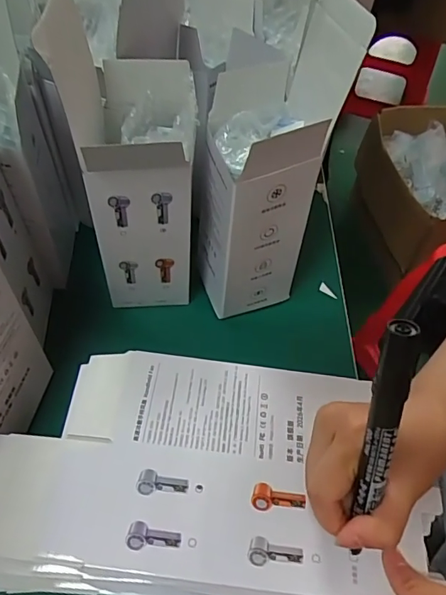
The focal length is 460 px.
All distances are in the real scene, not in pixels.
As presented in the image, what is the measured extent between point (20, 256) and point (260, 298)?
0.673 ft

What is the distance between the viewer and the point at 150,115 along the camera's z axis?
0.332 metres

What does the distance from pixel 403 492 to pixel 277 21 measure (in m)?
0.385

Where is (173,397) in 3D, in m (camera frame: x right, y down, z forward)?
(-0.034, 0.069, 0.320)

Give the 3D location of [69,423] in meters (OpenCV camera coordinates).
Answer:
(-0.102, 0.083, 0.307)

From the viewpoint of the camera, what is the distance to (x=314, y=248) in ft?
1.612

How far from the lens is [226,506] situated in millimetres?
282

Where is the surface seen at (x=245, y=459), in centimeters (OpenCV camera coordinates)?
(1.5, 10.4, 29.7)

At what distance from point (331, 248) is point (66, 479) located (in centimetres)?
34.4

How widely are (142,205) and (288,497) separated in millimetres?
216

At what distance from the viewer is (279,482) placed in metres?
0.290

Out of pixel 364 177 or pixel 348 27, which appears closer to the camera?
pixel 348 27

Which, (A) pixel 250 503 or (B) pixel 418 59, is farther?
(B) pixel 418 59

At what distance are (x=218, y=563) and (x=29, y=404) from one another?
177 mm

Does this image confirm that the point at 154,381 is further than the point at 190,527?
Yes

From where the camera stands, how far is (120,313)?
433 mm

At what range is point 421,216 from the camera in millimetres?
1158

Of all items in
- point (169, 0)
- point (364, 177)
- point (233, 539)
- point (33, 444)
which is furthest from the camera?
point (364, 177)

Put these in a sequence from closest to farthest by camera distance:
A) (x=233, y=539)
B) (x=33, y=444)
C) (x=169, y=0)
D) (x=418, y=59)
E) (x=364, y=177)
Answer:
(x=233, y=539), (x=33, y=444), (x=169, y=0), (x=364, y=177), (x=418, y=59)

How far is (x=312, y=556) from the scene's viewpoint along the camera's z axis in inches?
10.58

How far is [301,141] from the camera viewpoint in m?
0.292

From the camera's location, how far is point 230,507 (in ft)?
0.923

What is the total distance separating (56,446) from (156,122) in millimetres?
233
